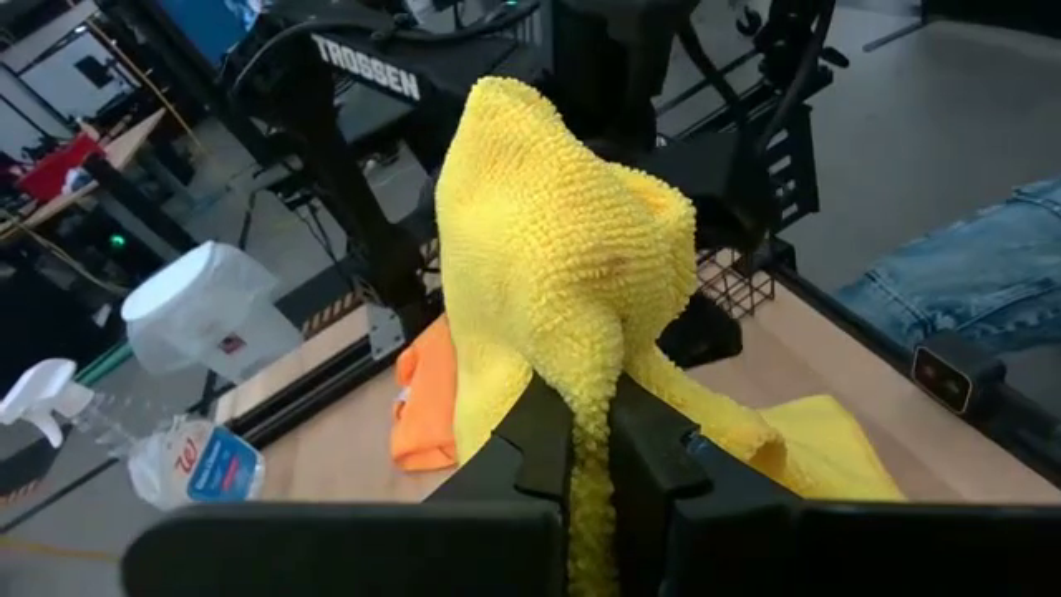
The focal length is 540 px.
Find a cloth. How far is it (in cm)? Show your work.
Position in the image: (425, 372)
Endpoints: (423, 330), (423, 470)
Span in the image = 470 − 330 = 140 px
Physical span ≈ 16.9 cm
Distance = focal length × physical span / span in the image = 540 × 16.9 / 140 = 65.2 cm
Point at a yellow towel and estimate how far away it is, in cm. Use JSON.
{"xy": [566, 229], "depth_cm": 9.3}
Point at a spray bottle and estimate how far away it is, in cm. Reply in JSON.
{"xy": [193, 465], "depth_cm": 62.6}
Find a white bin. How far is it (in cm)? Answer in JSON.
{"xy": [201, 315], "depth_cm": 230.6}
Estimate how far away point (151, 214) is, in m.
4.129
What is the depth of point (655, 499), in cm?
6.4
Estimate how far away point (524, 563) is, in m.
0.035
